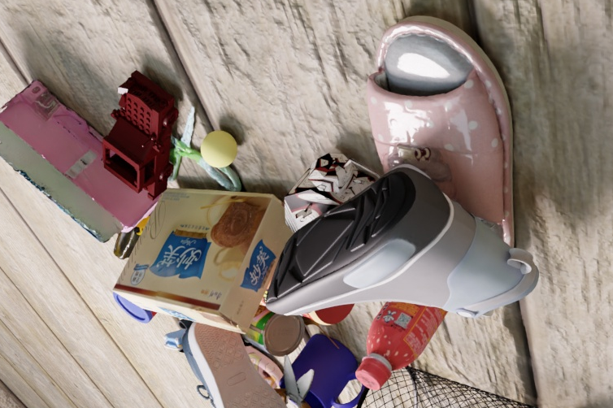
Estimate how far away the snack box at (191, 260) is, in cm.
88.9
